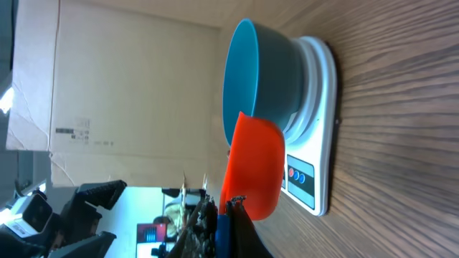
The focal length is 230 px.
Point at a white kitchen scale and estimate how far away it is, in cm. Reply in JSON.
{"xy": [308, 132], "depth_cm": 27.9}
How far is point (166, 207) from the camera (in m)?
3.335
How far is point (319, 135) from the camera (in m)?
0.262
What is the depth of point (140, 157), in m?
1.071
